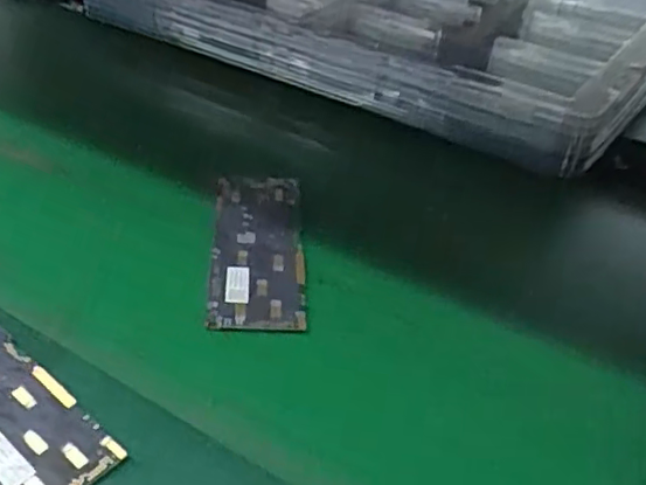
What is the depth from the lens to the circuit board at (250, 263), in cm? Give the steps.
Edge pixels: (265, 178), (260, 330)
Actual span parallel to the image plane ≈ 7.7 cm
Span in the image = √((265 - 260)² + (330 - 178)²) = 152 px
Focal length ≈ 710 px
Distance from the camera = focal length × actual span / span in the image = 710 × 7.7 / 152 = 36.0 cm
